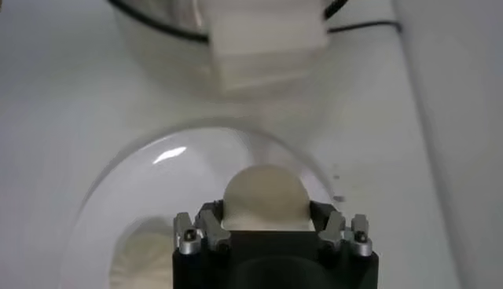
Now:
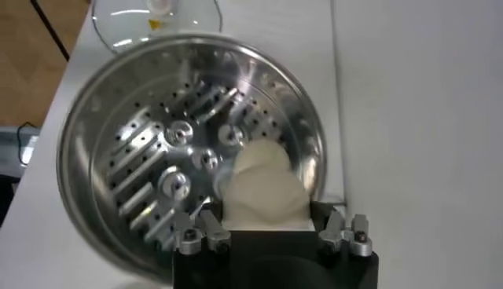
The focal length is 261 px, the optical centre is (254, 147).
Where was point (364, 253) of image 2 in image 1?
on the gripper
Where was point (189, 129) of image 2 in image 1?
out of view
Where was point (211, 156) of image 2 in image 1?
out of view
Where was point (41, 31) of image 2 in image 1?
out of view
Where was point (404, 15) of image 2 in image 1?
out of view
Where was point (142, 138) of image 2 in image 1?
out of view
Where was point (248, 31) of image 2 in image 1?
out of view
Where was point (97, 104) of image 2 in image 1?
out of view
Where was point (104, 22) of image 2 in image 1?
out of view
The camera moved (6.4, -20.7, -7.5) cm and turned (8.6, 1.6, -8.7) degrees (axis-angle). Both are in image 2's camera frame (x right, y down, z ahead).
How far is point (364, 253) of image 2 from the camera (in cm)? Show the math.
Same point in image 1: it moves with the camera, so can't triangulate
Estimated depth ≈ 14.6 cm
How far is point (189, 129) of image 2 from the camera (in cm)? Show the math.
Same point in image 1: out of view, so can't triangulate
Estimated depth ≈ 36.9 cm
